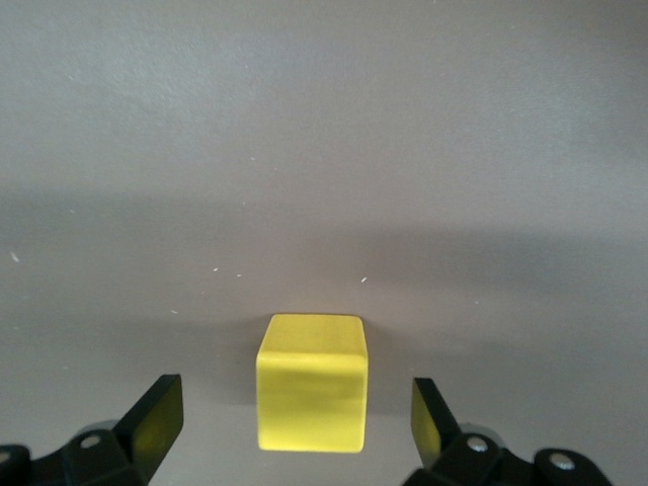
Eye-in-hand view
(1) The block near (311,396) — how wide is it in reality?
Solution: Maybe 2 in.
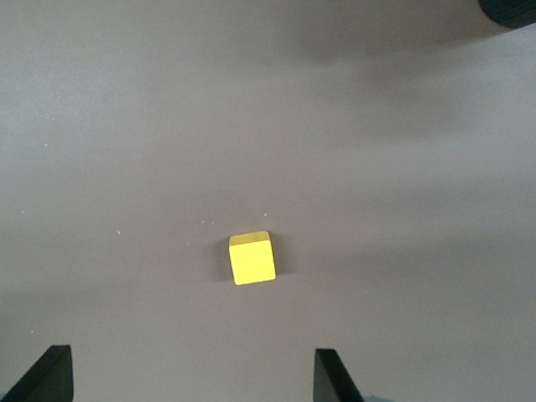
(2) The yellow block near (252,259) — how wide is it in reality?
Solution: Maybe 2 in.
